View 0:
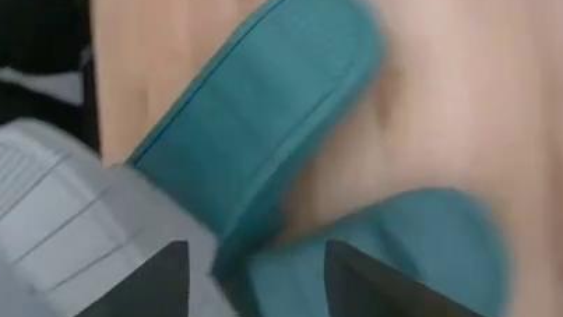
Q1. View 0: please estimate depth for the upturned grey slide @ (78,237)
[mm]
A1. 211 mm

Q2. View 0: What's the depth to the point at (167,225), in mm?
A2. 226 mm

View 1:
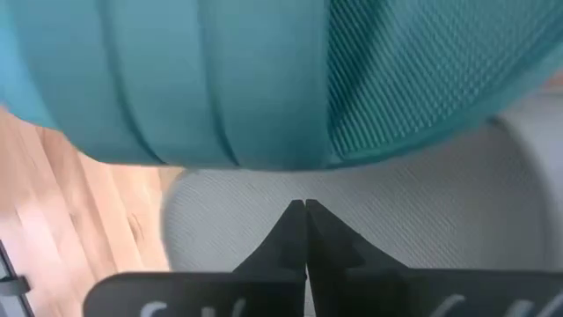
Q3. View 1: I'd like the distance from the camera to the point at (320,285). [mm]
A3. 78 mm

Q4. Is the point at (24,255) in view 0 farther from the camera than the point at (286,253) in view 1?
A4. yes

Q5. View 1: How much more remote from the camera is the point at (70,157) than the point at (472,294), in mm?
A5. 322 mm

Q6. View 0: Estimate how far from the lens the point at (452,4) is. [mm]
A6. 278 mm

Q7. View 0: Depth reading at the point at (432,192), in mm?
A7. 258 mm

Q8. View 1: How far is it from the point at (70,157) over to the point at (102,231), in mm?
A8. 104 mm

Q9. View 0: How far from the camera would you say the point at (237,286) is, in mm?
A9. 252 mm

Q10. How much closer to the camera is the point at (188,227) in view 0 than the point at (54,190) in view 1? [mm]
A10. 139 mm

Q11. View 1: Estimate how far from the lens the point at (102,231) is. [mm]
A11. 373 mm

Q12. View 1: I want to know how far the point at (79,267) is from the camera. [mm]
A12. 399 mm

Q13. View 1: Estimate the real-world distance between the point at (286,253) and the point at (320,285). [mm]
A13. 21 mm

